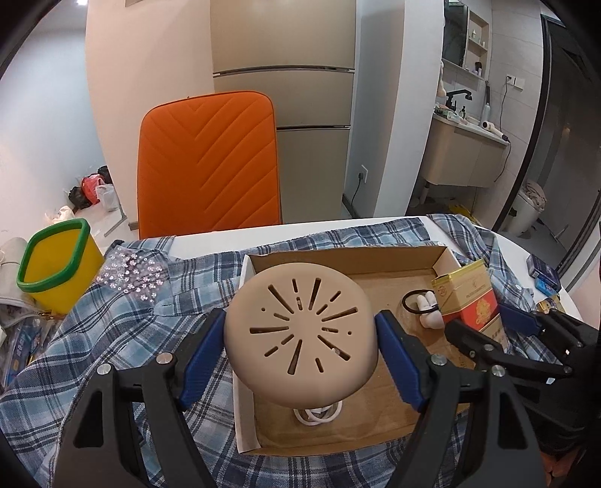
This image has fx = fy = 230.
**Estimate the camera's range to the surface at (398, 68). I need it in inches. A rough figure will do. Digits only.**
28

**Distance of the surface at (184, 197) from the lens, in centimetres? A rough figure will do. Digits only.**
48

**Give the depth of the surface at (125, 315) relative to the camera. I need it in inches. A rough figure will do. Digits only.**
7

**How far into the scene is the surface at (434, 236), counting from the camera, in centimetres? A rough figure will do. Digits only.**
33

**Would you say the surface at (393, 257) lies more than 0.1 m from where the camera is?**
Yes

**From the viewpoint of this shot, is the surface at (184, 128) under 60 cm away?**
Yes

